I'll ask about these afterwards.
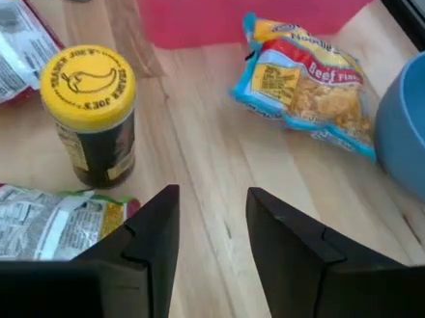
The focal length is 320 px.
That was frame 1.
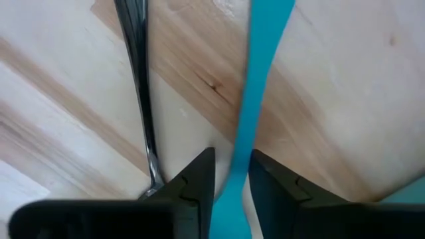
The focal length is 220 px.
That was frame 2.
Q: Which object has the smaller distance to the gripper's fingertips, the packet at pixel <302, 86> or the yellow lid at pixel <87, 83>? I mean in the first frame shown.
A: The yellow lid
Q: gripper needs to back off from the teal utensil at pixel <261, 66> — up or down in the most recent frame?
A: Down
